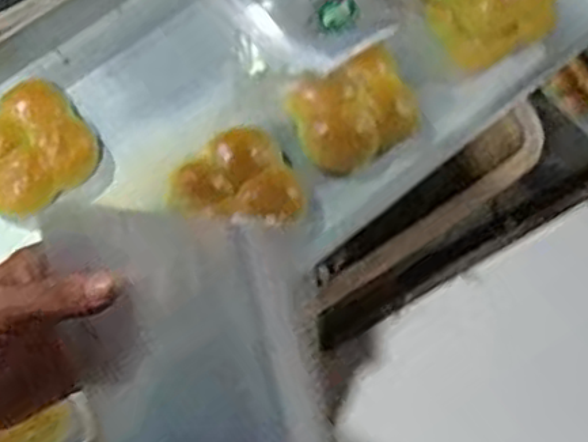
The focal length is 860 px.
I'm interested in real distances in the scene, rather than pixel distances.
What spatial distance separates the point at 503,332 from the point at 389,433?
0.737ft

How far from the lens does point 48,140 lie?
76.9 cm

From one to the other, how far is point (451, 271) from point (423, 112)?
0.39 meters

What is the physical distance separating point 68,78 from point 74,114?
64 mm

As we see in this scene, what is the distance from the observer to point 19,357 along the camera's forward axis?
1.314ft

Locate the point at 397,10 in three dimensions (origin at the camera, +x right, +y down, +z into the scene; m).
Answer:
(0.100, -0.218, 0.905)

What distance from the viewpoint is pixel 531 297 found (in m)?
1.35

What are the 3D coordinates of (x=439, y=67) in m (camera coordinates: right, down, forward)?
(0.140, -0.157, 0.899)

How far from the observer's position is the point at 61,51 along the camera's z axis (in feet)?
2.73

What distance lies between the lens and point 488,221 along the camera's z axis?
5.080 feet

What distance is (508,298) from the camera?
1.36 m

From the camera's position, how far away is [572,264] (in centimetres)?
134.6

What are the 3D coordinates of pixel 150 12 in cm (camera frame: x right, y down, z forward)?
(-15.1, -21.6, 86.8)

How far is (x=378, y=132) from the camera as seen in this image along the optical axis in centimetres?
84.4

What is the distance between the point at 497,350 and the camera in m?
1.35
